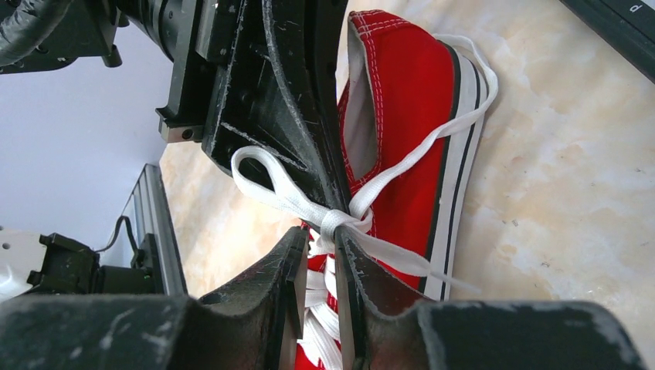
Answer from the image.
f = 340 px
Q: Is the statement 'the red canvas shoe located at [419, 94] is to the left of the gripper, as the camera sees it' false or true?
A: false
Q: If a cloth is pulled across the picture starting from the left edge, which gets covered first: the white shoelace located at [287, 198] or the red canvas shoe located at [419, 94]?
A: the white shoelace
